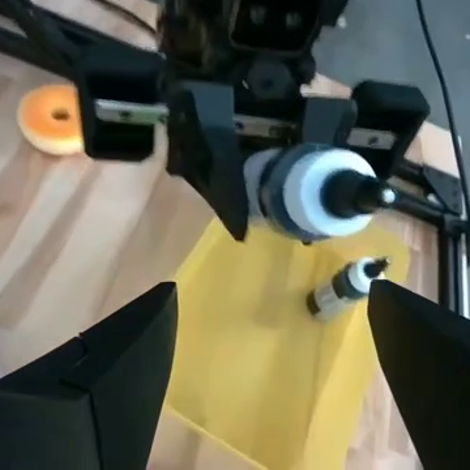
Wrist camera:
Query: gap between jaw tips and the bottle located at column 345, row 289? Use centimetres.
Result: 28.6 cm
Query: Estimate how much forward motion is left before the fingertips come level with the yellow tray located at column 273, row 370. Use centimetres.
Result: 23.6 cm
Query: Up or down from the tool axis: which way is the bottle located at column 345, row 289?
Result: down
